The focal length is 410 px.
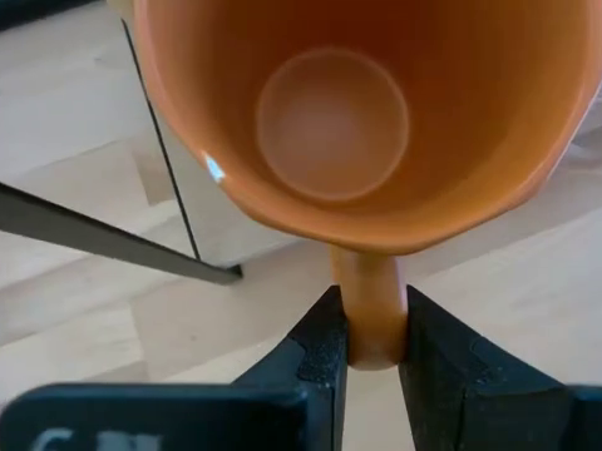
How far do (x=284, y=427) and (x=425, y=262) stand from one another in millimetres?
198

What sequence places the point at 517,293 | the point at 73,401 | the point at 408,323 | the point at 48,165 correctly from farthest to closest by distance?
the point at 48,165 > the point at 517,293 > the point at 408,323 > the point at 73,401

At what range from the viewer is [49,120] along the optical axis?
255mm

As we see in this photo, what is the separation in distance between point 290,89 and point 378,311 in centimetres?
6.6

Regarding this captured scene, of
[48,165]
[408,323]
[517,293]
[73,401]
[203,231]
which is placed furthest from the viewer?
[48,165]

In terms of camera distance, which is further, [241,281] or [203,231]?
[241,281]

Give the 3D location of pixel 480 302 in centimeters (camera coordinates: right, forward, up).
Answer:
(9.8, 21.4, -4.2)

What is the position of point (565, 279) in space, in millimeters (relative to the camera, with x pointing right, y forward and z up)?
(146, 213, -30)

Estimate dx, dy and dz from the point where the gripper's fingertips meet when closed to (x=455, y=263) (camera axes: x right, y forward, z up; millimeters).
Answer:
(68, 111, -1)

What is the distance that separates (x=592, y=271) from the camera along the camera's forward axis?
21.2 cm

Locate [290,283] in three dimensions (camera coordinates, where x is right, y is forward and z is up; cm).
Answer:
(-0.5, 22.4, -3.2)

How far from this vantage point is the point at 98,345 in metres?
0.23

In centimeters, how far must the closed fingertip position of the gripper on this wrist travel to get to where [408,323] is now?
2.4

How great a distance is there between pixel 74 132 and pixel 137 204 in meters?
0.06

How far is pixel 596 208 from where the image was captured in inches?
8.62

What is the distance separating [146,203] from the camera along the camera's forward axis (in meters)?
0.24

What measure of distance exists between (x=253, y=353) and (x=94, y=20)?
22.9 cm

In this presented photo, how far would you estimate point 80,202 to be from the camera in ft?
0.80

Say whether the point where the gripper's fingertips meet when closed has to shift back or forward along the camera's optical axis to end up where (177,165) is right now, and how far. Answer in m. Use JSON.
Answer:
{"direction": "forward", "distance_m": 0.088}

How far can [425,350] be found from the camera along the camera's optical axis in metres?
0.07

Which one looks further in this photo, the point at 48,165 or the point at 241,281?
the point at 48,165

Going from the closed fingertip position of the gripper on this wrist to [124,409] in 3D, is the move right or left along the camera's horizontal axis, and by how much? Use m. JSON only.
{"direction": "left", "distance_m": 0.034}

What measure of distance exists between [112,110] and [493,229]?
0.23 m

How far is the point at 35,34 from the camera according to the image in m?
0.27

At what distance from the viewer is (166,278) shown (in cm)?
23.0

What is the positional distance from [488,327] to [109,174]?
23.1 centimetres

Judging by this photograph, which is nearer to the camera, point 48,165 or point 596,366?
point 596,366
